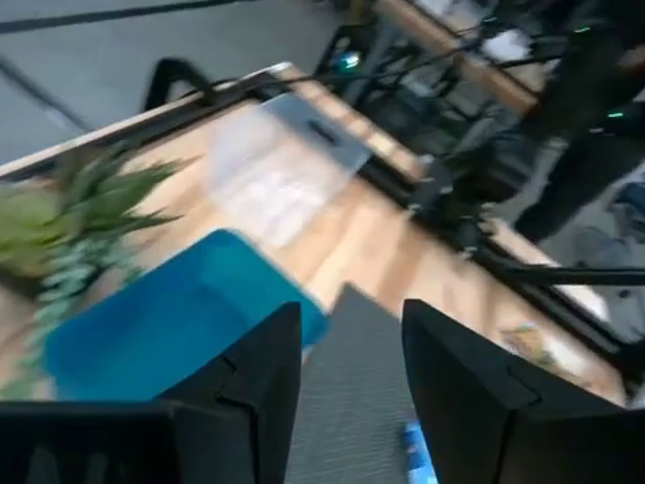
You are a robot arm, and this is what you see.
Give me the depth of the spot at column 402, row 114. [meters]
2.763m.
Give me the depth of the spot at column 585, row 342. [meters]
0.686m.
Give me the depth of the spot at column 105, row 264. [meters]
0.314m.
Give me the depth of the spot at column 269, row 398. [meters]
0.066m.
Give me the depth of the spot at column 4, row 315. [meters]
0.314m.
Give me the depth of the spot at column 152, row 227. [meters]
0.434m.
